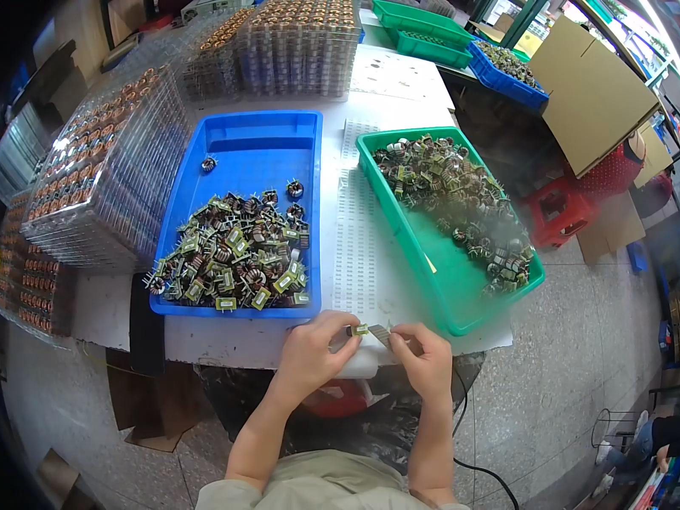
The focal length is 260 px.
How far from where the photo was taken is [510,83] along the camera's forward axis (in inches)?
26.40

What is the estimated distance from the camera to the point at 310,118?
444mm

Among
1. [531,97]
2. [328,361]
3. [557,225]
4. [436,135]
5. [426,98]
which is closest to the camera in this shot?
[328,361]

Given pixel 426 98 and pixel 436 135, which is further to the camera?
pixel 426 98

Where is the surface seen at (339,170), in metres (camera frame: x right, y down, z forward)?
(-0.003, -0.159, 0.474)

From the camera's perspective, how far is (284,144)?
1.576 ft

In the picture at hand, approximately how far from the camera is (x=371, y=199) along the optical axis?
45.5 centimetres

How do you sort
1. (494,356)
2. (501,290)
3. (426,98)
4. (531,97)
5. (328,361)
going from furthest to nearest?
(494,356), (531,97), (426,98), (501,290), (328,361)

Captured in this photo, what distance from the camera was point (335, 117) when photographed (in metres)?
0.516

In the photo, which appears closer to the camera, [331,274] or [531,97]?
[331,274]

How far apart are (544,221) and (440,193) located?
1.457 meters

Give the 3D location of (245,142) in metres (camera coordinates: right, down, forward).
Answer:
(-0.201, -0.231, 0.481)

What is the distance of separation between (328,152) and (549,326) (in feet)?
5.383

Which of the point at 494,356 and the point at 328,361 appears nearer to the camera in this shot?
the point at 328,361

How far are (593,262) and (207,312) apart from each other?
2.517 meters

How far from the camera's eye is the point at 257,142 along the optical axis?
0.480m

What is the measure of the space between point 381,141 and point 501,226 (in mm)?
268

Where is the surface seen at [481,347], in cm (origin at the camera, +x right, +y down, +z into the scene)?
(23.4, 15.6, 37.3)

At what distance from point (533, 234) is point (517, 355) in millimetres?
827

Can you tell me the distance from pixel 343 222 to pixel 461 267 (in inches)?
8.61

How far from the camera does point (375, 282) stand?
1.312 feet

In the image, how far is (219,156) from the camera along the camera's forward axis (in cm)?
44.9

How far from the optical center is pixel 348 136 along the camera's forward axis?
47.6 cm
